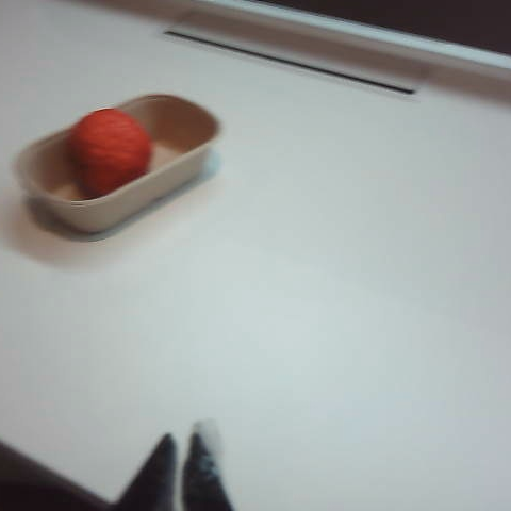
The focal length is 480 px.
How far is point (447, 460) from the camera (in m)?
0.30
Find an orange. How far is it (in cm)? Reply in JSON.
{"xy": [109, 151], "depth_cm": 41.2}
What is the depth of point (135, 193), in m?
0.41
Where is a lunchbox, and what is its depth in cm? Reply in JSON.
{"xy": [120, 207], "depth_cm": 40.8}
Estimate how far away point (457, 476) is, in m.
0.29
